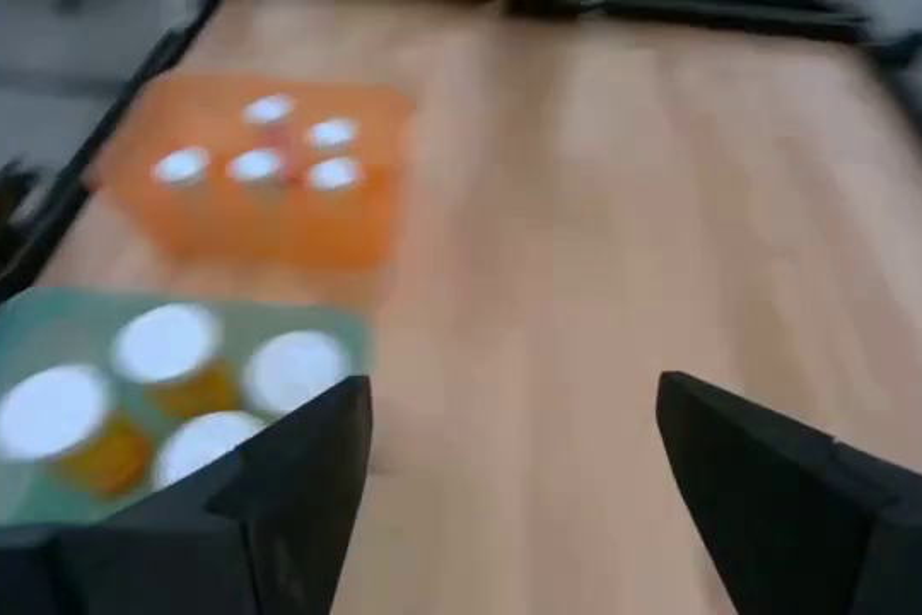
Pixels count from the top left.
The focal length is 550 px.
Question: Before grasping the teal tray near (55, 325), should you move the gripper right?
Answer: No.

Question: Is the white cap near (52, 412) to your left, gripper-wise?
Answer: Yes.

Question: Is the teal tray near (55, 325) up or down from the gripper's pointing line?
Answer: down

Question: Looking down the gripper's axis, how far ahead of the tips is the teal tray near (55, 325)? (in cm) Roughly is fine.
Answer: 22

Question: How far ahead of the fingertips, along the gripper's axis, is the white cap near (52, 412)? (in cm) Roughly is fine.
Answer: 12

